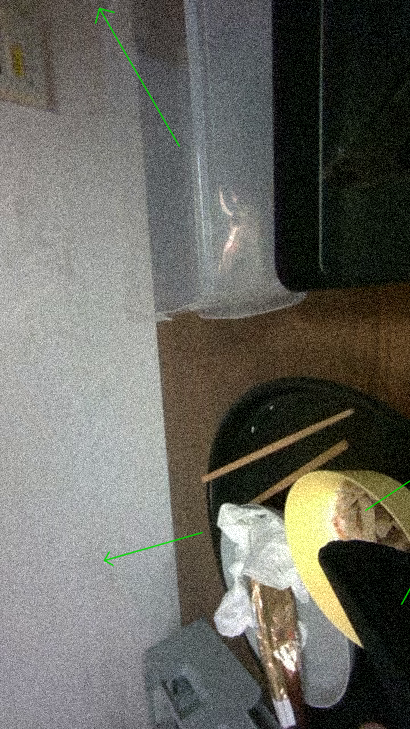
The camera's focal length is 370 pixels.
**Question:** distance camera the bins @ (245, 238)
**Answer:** roughly 0.278 m

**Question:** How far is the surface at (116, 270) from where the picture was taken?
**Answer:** roughly 0.582 m

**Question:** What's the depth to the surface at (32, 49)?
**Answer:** roughly 0.503 m

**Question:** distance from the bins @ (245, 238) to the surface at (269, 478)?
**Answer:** roughly 0.246 m

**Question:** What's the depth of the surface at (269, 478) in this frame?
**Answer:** roughly 0.392 m

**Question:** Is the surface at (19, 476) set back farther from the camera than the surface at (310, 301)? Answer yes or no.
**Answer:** yes

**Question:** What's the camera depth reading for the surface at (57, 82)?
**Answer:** roughly 0.525 m

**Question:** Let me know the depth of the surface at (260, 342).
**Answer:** roughly 0.388 m

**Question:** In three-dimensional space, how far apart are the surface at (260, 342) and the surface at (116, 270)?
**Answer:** roughly 0.304 m

